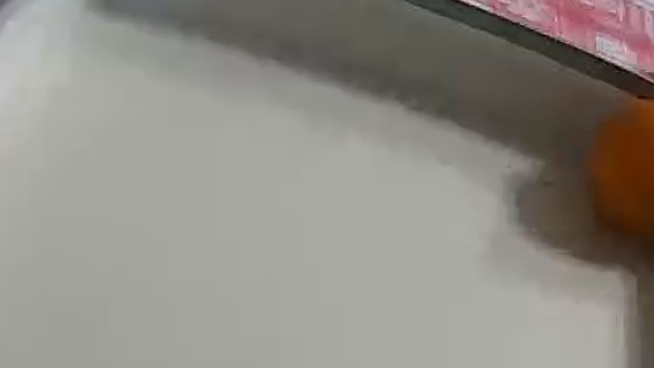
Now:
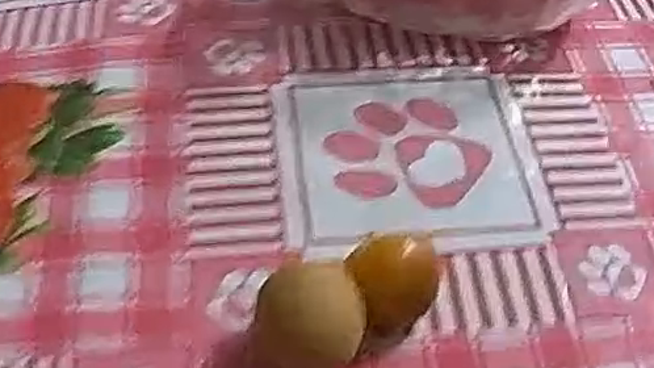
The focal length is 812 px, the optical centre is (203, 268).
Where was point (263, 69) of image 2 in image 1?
out of view
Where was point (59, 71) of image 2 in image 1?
out of view
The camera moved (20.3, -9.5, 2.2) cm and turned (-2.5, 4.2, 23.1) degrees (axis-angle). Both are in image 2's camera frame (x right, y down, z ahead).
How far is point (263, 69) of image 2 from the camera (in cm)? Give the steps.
Same point in image 1: out of view, so can't triangulate
Depth by eye ≈ 25.7 cm
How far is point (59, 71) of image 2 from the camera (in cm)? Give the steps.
Same point in image 1: out of view, so can't triangulate
Depth by eye ≈ 26.5 cm
